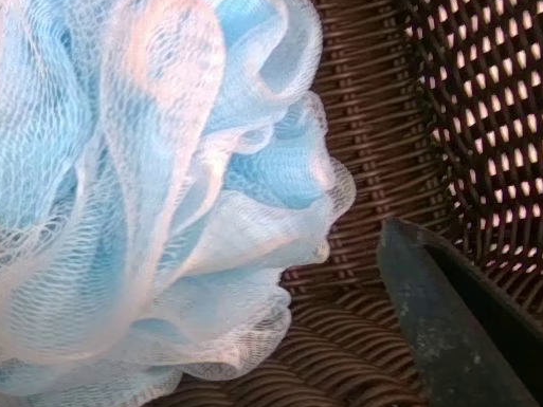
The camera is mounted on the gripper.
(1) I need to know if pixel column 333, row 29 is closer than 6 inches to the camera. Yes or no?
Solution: No
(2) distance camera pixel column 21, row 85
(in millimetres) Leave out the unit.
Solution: 147
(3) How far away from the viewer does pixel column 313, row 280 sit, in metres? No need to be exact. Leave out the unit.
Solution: 0.27
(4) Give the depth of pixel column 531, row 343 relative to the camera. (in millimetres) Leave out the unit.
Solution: 99
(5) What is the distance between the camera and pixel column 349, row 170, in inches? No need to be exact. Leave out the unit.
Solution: 11
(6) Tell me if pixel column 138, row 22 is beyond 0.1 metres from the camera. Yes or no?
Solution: Yes
